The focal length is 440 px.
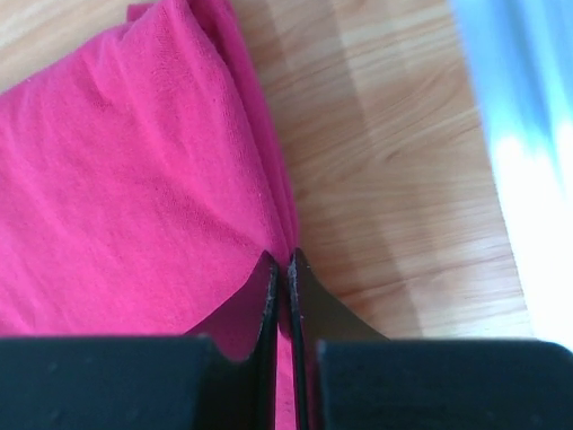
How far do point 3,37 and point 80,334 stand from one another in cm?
14.3

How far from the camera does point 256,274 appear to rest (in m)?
0.119

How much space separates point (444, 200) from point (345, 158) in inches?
1.56

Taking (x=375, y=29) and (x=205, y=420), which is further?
(x=375, y=29)

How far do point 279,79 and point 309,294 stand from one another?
9.4cm

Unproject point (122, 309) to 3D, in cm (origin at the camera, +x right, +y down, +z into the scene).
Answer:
(-7.4, 4.3, 19.8)

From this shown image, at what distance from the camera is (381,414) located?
0.099 ft

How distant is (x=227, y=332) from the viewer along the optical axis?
82 millimetres

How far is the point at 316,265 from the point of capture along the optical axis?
0.595 ft

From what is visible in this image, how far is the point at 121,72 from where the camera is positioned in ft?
0.531

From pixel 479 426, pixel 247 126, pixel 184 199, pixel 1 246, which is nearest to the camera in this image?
pixel 479 426

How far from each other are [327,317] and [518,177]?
0.101m

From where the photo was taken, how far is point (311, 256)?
0.181m

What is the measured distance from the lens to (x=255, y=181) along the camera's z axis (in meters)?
0.150

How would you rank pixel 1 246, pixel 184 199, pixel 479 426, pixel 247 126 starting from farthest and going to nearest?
pixel 1 246 → pixel 184 199 → pixel 247 126 → pixel 479 426

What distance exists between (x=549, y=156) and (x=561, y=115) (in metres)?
0.014

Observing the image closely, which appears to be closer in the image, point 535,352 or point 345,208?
point 535,352

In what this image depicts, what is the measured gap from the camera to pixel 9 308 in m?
0.221

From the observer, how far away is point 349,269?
0.584 feet

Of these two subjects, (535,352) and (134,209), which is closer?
(535,352)

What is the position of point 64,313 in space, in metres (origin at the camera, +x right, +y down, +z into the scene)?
(-0.106, 0.047, 0.210)

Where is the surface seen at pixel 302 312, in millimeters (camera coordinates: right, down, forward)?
(3, 20, 92)

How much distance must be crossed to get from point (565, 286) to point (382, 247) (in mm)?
66
